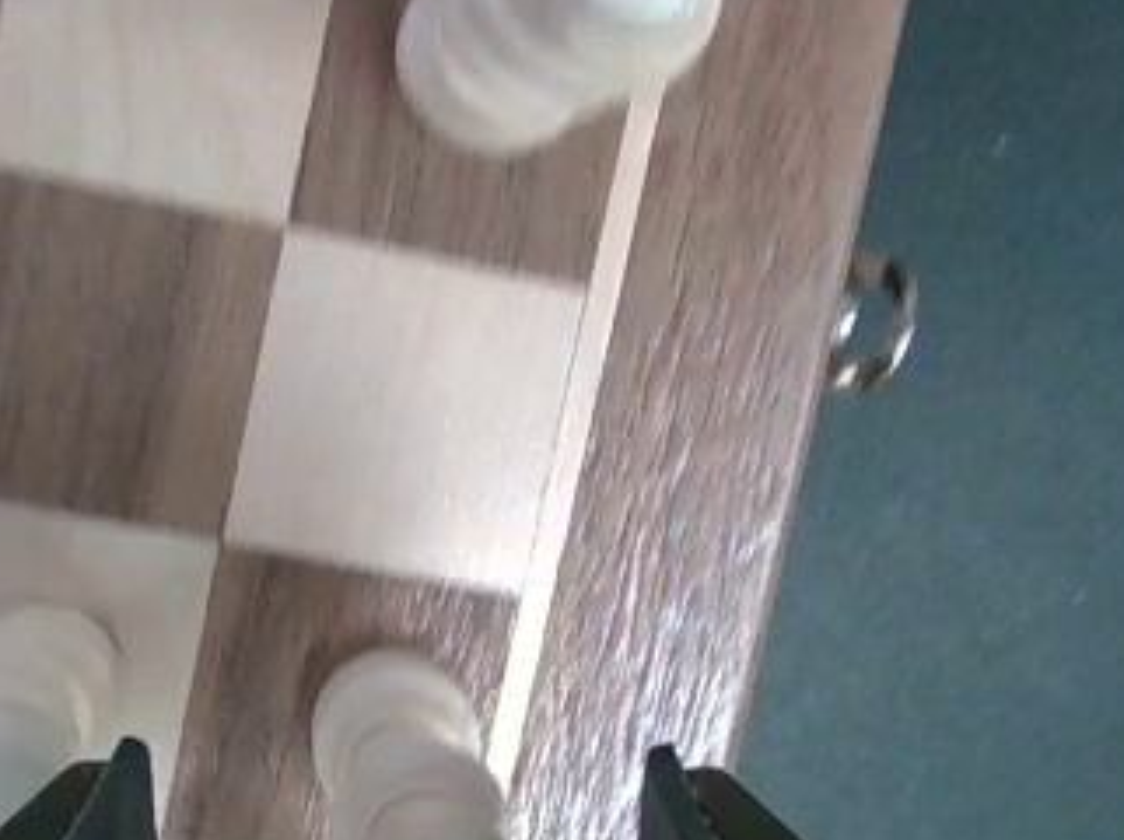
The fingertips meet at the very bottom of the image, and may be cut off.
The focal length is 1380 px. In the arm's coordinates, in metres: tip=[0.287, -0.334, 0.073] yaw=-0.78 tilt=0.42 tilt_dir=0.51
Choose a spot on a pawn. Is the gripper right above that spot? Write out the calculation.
Pawn: at (414, 806)
Going straight down, the gripper lands at: (393, 807)
Gap right in the image: about 0.002 m
Gap up in the image: about -0.001 m
Image right, in the arm's axes = (cos(yaw), sin(yaw)) = (cos(-0.78), sin(-0.78)) = (0.711, -0.703)
Image up, in the arm's axes = (-sin(yaw), cos(yaw)) = (0.703, 0.711)
Move = gap right * image right + gap up * image up = 0.002 * (0.711, -0.703) + (-0.001) * (0.703, 0.711) = (0.001, -0.002) m
Goal = tip + move = (0.287, -0.334) + (0.001, -0.002) = (0.288, -0.336) m
Distance to move = sqrt(0.001^2 + (-0.002)^2) = 0.002 m
Lined up (within 0.02 m)? 0.002 < 0.02, so yes
